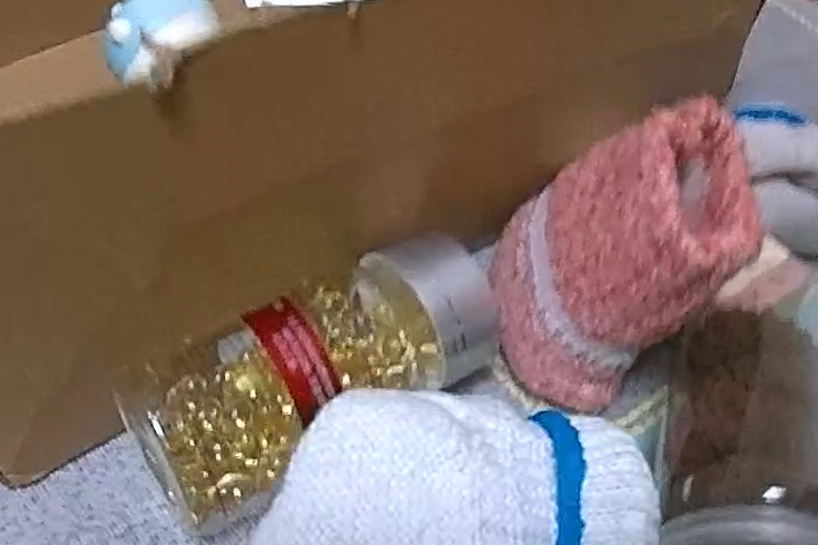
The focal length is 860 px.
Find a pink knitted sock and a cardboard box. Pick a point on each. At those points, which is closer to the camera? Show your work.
Pink knitted sock: at (646, 224), depth ≈ 18.6 cm
Cardboard box: at (49, 224), depth ≈ 15.7 cm
Comparison: 15.7 < 18.6
Closer to the camera: cardboard box
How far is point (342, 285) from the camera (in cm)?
21.7
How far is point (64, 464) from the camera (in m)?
0.215
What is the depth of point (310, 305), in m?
0.198
